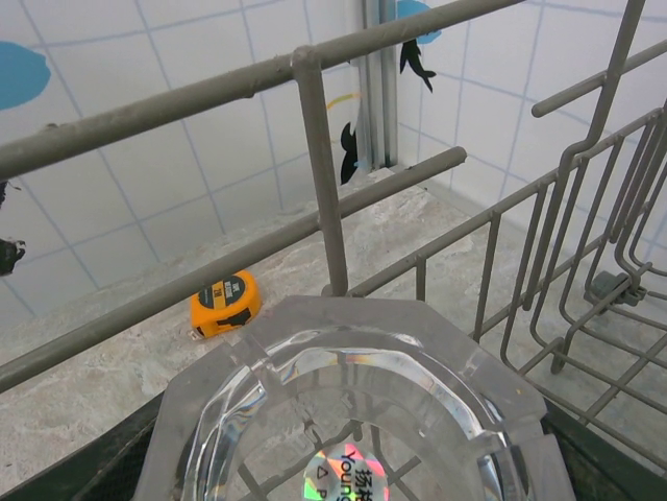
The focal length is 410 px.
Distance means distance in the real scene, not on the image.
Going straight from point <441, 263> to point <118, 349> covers 29 cm.
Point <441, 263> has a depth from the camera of 38 cm.
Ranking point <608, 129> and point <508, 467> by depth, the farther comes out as point <608, 129>.
